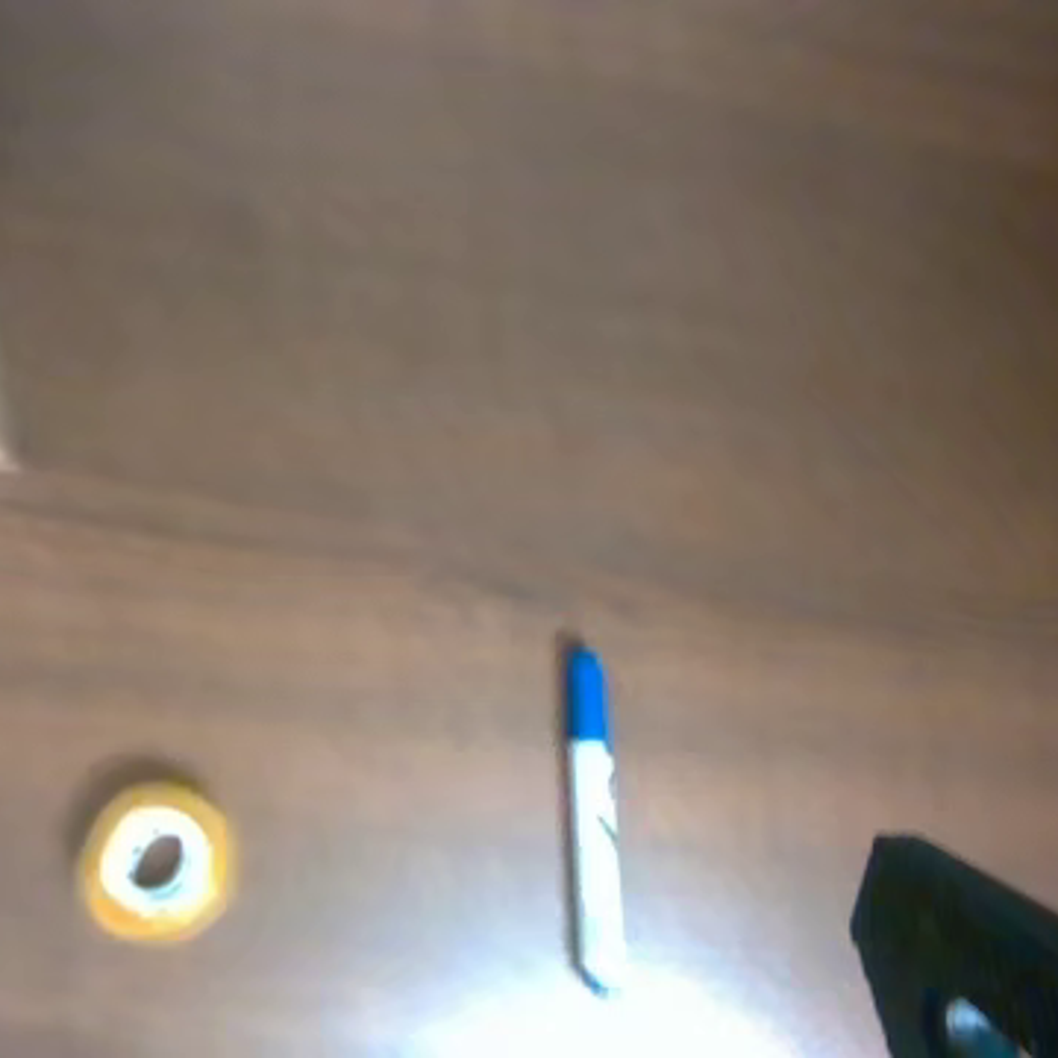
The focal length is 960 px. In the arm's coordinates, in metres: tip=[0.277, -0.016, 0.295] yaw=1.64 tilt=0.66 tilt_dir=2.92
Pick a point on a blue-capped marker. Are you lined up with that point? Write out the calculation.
Blue-capped marker: pixel (586, 709)
Spot straight below the gripper: (246, 755)
Gap right in the picture ≈ 0.144 m
Gap up in the picture ≈ 0.020 m
Picture right, in the arm's axes = (cos(yaw), sin(yaw)) = (cos(1.64), sin(1.64)) = (-0.069, 0.998)
Picture up, in the arm's axes = (-sin(yaw), cos(yaw)) = (-0.998, -0.069)
Move = gap right * picture right + gap up * picture up = 0.144 * (-0.069, 0.998) + 0.020 * (-0.998, -0.069) = (-0.030, 0.142) m
New position = tip + move = (0.277, -0.016) + (-0.030, 0.142) = (0.247, 0.126) m
Length of the move = sqrt((-0.030)^2 + 0.142^2) = 0.145 m
Lined up (within 0.02 m)? 0.145 >= 0.02, so no
